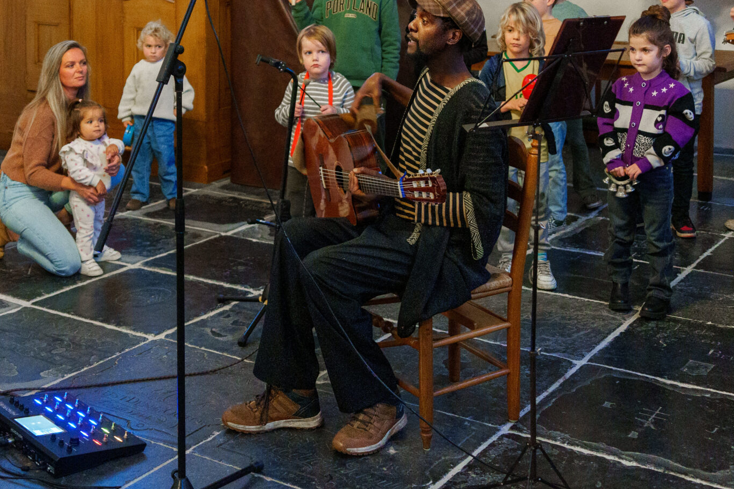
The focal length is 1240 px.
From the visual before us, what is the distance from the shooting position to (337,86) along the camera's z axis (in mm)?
5575

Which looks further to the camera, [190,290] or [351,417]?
[190,290]

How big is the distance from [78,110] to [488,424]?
8.78ft

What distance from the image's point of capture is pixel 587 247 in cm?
631

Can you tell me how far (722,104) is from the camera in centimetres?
882

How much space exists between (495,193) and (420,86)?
16.8 inches

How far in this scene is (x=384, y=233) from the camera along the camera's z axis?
3894 mm

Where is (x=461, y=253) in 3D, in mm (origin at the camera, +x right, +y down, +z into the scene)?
(290, 26, 3853)

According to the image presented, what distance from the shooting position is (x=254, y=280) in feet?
18.5

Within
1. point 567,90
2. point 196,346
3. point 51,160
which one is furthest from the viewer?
point 51,160

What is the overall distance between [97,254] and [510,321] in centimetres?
153

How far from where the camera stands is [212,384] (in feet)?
14.4

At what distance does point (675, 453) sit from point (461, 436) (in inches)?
25.9

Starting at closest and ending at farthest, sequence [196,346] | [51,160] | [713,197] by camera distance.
1. [196,346]
2. [51,160]
3. [713,197]

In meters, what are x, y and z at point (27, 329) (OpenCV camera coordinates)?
(-1.37, 0.34, 4.93)

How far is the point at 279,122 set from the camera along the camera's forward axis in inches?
239

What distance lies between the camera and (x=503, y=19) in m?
5.28

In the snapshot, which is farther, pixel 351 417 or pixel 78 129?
pixel 78 129

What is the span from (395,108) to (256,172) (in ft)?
11.1

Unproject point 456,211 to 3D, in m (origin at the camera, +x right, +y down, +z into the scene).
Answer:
(0.27, -0.10, 3.75)

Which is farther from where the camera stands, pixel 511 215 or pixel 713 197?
pixel 713 197

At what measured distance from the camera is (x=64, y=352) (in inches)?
185

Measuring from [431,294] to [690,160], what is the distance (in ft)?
9.78
